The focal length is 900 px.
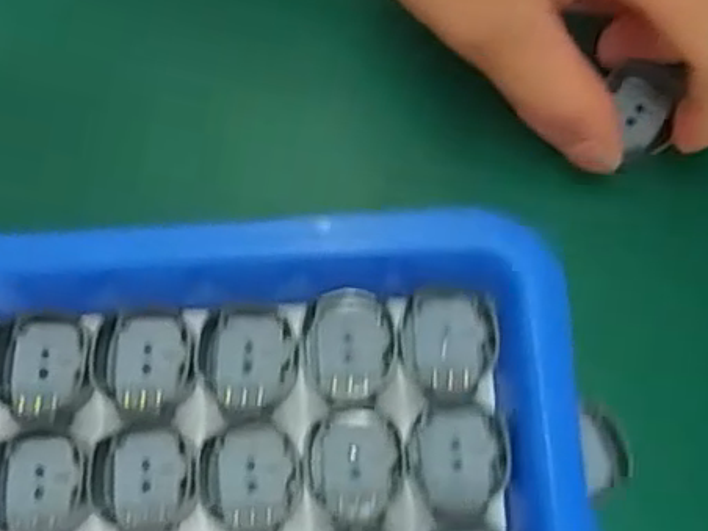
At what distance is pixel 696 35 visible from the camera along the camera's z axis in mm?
206

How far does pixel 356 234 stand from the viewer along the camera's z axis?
22.5 centimetres

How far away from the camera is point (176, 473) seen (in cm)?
22.5

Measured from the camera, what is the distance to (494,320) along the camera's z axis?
0.755ft

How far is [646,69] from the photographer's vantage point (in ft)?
0.83

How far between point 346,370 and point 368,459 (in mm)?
23

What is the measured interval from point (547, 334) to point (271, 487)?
0.260 feet

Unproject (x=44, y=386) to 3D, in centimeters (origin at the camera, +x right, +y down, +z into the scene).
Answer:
(-7.9, 3.1, 23.2)

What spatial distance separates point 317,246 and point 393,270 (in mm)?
21

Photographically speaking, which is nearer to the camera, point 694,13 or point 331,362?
point 694,13

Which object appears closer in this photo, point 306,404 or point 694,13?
point 694,13

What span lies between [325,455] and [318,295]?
0.04m

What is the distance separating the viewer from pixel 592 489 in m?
0.23

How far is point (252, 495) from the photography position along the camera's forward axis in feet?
0.73

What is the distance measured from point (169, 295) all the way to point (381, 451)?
0.07m

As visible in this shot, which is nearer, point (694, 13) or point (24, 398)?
point (694, 13)

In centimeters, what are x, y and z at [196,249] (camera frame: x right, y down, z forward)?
(-3.9, -0.4, 22.5)

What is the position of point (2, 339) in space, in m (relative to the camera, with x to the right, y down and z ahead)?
(-0.090, 0.019, 0.235)

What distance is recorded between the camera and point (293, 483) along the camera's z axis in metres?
0.22

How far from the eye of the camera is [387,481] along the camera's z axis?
223mm

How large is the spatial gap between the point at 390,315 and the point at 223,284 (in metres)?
0.04
